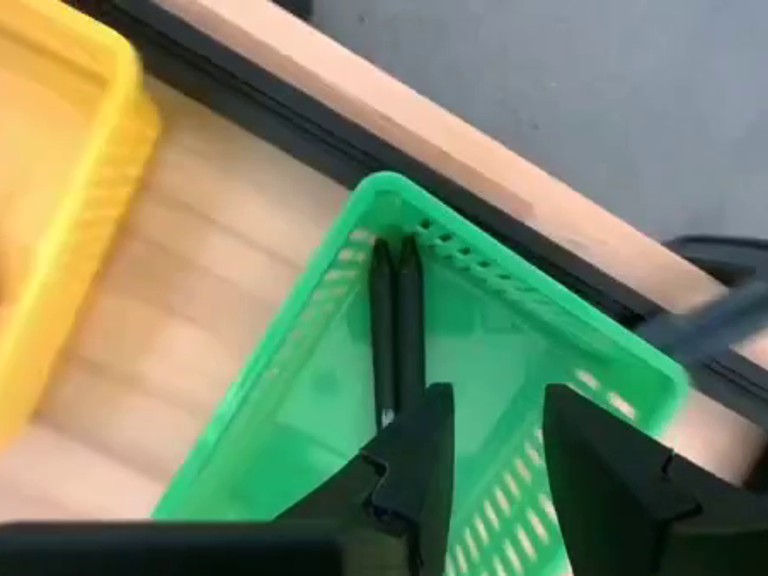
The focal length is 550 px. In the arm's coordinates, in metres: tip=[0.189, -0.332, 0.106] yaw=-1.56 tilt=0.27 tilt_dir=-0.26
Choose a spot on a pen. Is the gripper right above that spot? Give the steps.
Pen: at (385, 333)
Spot straight below the gripper: (458, 330)
Error right in the image ≈ -0.028 m
Error up in the image ≈ 0.000 m
Image right, in the arm's axes = (cos(yaw), sin(yaw)) = (cos(-1.56), sin(-1.56)) = (0.011, -1.000)
Image up, in the arm's axes = (-sin(yaw), cos(yaw)) = (1.000, 0.011)
Move = error right × image right + error up × image up = -0.028 × (0.011, -1.000) + 0.000 × (1.000, 0.011) = (0.000, 0.028) m
Target = tip + move = (0.189, -0.332) + (0.000, 0.028) = (0.189, -0.304) m
Length of the move = √(0.000² + 0.028²) = 0.028 m
Lined up (within 0.02 m)? 0.028 ≥ 0.02, so no
